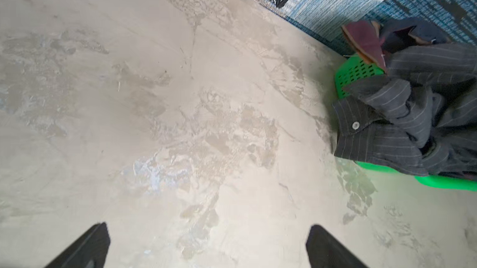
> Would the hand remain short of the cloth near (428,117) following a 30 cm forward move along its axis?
no
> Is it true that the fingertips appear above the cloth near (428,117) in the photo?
no
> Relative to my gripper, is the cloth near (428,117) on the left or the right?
right
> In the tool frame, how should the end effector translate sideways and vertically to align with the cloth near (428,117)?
29.7 cm to the right, then 3.7 cm down
